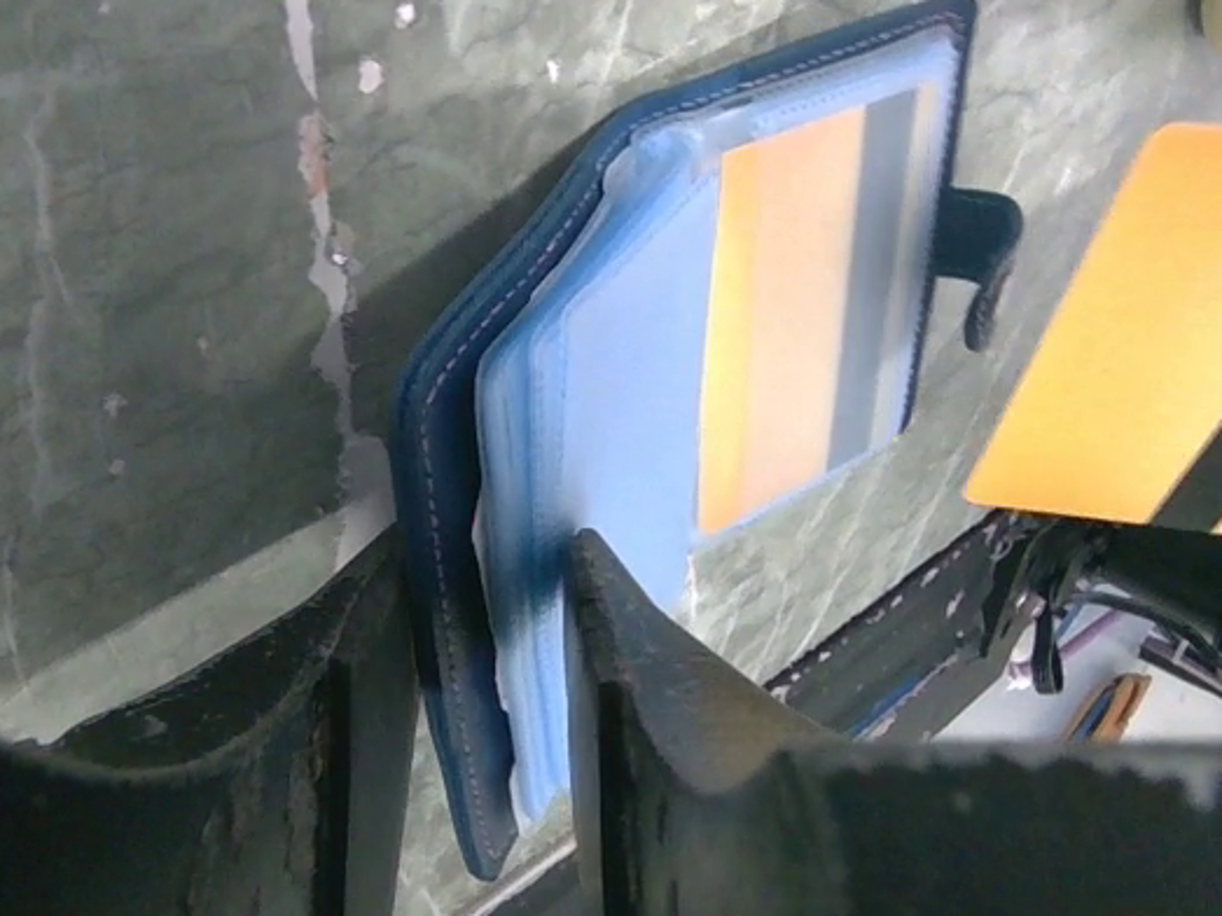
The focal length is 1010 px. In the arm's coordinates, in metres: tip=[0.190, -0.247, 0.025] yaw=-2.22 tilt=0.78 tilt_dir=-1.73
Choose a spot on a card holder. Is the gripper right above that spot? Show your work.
Card holder: pixel (596, 286)
Going straight down, the gripper lands at: (493, 540)
Offset right in the picture ~ 0.016 m
Offset up in the picture ~ 0.037 m
Picture right, in the arm's axes = (cos(yaw), sin(yaw)) = (cos(-2.22), sin(-2.22)) = (-0.605, -0.797)
Picture up, in the arm's axes = (-sin(yaw), cos(yaw)) = (0.797, -0.605)
Move = offset right * picture right + offset up * picture up = 0.016 * (-0.605, -0.797) + 0.037 * (0.797, -0.605) = (0.020, -0.035) m
Target = tip + move = (0.190, -0.247) + (0.020, -0.035) = (0.210, -0.282) m
Distance to move = sqrt(0.020**2 + (-0.035)**2) = 0.040 m
Lined up (within 0.02 m)? 0.040 >= 0.02, so no
